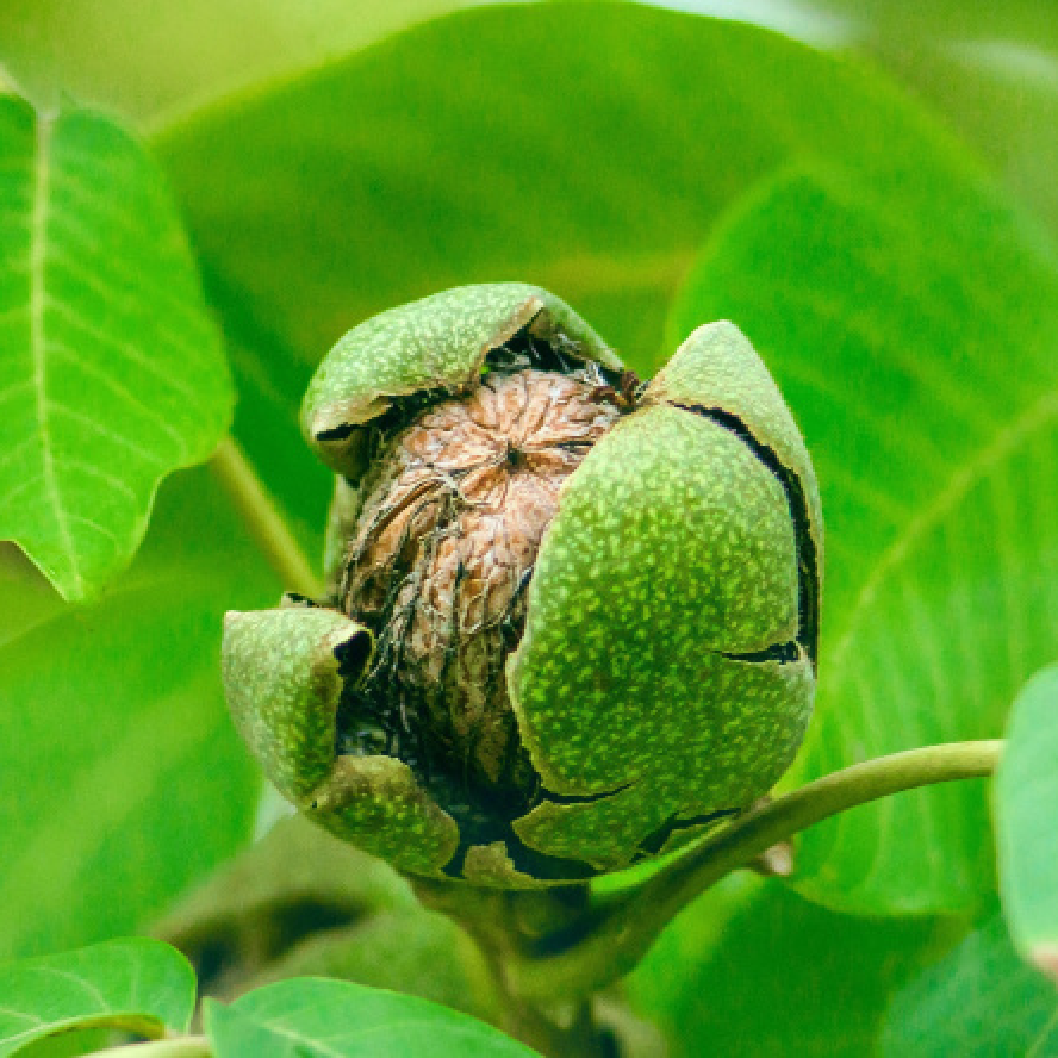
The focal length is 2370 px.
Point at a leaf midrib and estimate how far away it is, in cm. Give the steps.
Position in the image: (44, 349)
Endpoints: (39, 115), (67, 596)
Span in pixels = sqrt((67 - 39)**2 + (596 - 115)**2) = 482 px
Actual span ~ 4.5 cm
Depth = focal length * actual span / span in pixels = 2370 * 4.5 / 482 = 22.1 cm
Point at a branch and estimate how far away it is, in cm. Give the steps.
Position in the image: (725, 856)
Endpoints: (515, 985), (1002, 742)
Span in pixels = sqrt((1002 - 515)**2 + (985 - 742)**2) = 544 px
Actual span ~ 4.6 cm
Depth = focal length * actual span / span in pixels = 2370 * 4.6 / 544 = 20.0 cm
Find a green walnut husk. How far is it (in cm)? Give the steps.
Position in the image: (539, 594)
Endpoints: (382, 856), (701, 327)
Span in pixels = sqrt((701 - 382)**2 + (856 - 327)**2) = 618 px
Actual span ~ 4.8 cm
Depth = focal length * actual span / span in pixels = 2370 * 4.8 / 618 = 18.4 cm
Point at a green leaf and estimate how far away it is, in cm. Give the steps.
Position in the image: (954, 484)
Endpoints: (918, 141), (975, 906)
Span in pixels = sqrt((975 - 918)**2 + (906 - 141)**2) = 767 px
Actual span ~ 7.9 cm
Depth = focal length * actual span / span in pixels = 2370 * 7.9 / 767 = 24.4 cm
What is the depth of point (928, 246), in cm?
25.3
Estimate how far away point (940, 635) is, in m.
0.24
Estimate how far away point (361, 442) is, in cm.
19.6
